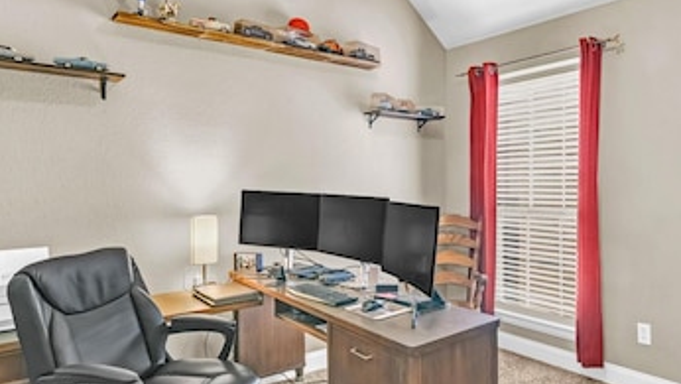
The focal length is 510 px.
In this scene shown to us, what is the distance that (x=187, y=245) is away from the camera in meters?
3.23

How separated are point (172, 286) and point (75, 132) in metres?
0.97

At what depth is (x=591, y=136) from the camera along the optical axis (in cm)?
307

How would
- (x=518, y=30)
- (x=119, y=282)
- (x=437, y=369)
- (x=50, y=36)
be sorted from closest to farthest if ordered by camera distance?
(x=437, y=369)
(x=119, y=282)
(x=50, y=36)
(x=518, y=30)

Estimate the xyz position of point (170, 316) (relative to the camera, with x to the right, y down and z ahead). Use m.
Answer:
(-0.80, 0.61, 2.66)

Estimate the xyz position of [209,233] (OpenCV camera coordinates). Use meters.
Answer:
(-0.72, 0.24, 3.13)

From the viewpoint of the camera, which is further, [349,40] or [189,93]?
[349,40]

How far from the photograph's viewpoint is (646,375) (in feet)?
9.31

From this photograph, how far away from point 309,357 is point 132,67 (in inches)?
83.0

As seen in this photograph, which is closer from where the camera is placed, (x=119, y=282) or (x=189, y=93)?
(x=119, y=282)

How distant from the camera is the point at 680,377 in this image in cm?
266

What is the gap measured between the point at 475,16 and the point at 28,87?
286cm

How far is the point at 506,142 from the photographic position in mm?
3836

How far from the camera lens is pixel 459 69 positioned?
4215mm

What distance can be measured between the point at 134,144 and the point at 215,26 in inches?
31.5

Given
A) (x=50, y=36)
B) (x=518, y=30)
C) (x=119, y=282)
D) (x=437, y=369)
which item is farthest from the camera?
(x=518, y=30)

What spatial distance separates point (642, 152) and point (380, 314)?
1985mm

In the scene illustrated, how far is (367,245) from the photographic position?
261 centimetres

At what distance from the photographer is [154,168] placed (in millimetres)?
3128

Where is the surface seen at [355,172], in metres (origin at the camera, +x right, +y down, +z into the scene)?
(0.14, -0.14, 3.86)

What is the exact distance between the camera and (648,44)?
286 centimetres

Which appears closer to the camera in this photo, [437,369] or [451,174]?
[437,369]

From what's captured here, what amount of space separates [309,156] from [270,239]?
2.40 ft
